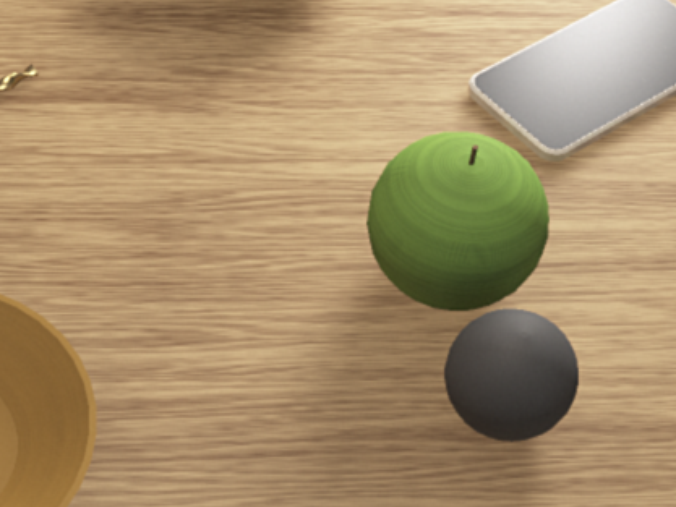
Prompt: please estimate depth for the ball near [511, 374]
Use centimetres. Just the number.
Response: 58.7

Prompt: Compared to the surface at [39, 331], how much farther from the lens is the surface at [675, 141]? Use centimetres. Just the number.
Response: 14.2

Prompt: What distance separates the surface at [594, 15] from the camera? Use centimetres. Just the number.
Response: 80.6

Prompt: Find the distance between the phone near [598, 73] and the camera. Use centimetres. Just the number.
Response: 77.5

Prompt: Could you estimate how far the surface at [560, 183] is from the camera? Use centimetres. Just the number.
Response: 73.1

Prompt: Is the surface at [553, 128] farther from the camera than the surface at [399, 396]?
Response: yes

